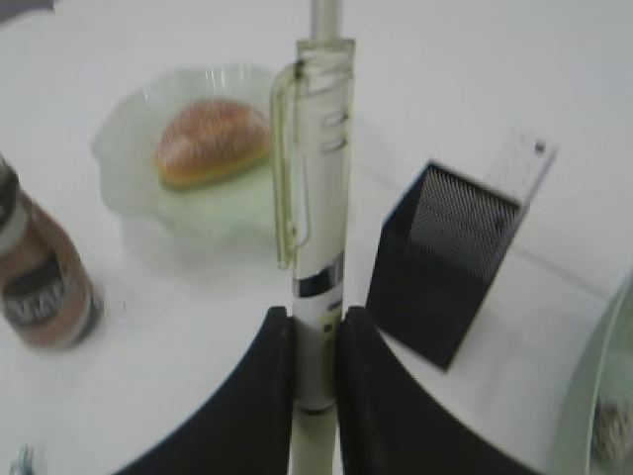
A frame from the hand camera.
Figure out whether the spot at pixel <129, 181> or the spot at pixel <582, 91> is nearer the camera. -> The spot at pixel <129, 181>
Report the depth value at the spot at pixel <252, 42>. -> 24.7 inches
How far from the camera would you say the spot at pixel <546, 356> is? -> 14.5 inches
Between the spot at pixel <339, 398> and the spot at pixel <582, 91>, how far is it? -> 23.8 inches
Which of the spot at pixel <39, 225> or the spot at pixel <339, 398> is the shorter distance from the camera? -> The spot at pixel <339, 398>
camera to the spot at pixel <453, 268> distance pls -> 11.4 inches
What's the spatial distance between the spot at pixel <453, 268> and the spot at pixel <546, 356>? -> 5.5 inches
